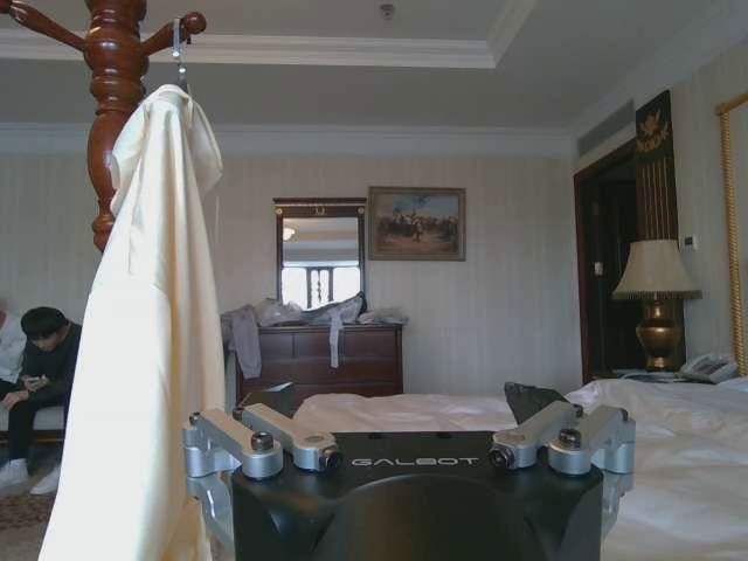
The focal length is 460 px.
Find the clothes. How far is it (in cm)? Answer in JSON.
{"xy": [147, 351], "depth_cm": 40.8}
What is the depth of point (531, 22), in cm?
248.4
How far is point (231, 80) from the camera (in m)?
3.011
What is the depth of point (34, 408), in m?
2.726
